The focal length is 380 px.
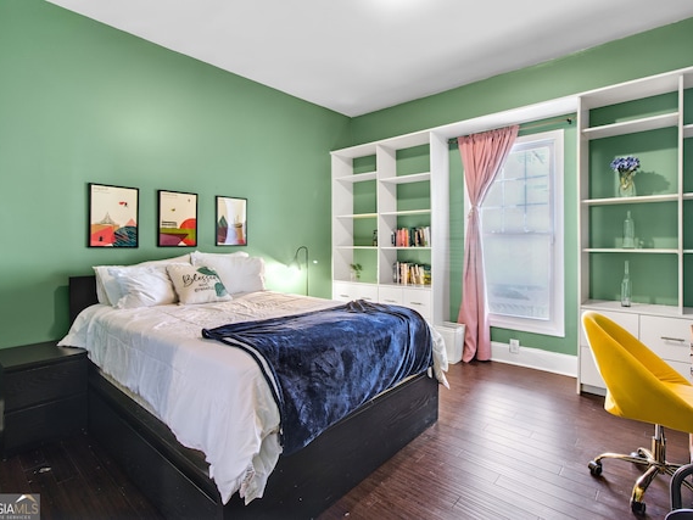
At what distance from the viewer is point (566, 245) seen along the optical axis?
3.56 metres

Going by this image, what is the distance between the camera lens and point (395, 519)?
1695 millimetres

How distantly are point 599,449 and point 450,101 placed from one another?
11.7 feet

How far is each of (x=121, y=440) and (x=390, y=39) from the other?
137 inches

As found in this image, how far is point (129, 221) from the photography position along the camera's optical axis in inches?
124

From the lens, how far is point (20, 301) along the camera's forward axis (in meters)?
2.65

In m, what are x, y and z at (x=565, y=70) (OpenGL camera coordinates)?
(2.03, 1.76, -3.46)

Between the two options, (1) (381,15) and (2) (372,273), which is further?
(2) (372,273)

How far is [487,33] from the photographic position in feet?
10.2

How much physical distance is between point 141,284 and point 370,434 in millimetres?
1914

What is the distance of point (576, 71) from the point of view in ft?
11.2

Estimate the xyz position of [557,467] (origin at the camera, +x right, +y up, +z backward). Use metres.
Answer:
(1.17, -1.15, -2.07)

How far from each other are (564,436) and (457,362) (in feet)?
5.10

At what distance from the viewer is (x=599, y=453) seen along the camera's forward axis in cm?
221

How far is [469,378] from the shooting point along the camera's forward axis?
3.49 m

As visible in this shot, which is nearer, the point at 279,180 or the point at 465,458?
the point at 465,458

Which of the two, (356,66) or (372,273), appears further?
(372,273)

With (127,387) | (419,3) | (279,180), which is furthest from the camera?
(279,180)

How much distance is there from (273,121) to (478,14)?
2.33 meters

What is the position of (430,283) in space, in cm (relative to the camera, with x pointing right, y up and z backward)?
(95, -26, -422)

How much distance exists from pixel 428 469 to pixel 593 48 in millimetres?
3707

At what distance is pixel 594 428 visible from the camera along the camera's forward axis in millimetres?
2510

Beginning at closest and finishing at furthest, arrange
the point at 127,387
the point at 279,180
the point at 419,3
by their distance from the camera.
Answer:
the point at 127,387
the point at 419,3
the point at 279,180
